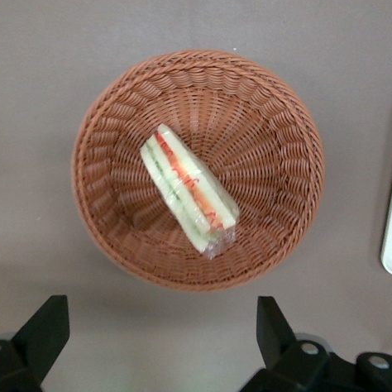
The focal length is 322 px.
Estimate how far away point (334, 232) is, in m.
0.453
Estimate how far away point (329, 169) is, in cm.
42.1
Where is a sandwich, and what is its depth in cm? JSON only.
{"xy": [188, 193], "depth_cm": 33.4}
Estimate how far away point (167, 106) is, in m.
0.383
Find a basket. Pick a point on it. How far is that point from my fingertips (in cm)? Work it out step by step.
Where the fingertips would meet: pixel (165, 300), depth ≈ 16.3 cm
Basket: pixel (112, 218), depth ≈ 41.9 cm
Forward = object depth - fingertip depth = 41.9 - 16.3 = 25.6 cm
Right of the fingertips ≈ -8.7 cm
Down from the fingertips ≈ -2.5 cm
Distance = sqrt(forward^2 + right^2 + down^2) = sqrt(25.6^2 + (-8.7)^2 + (-2.5)^2) = 27.2 cm
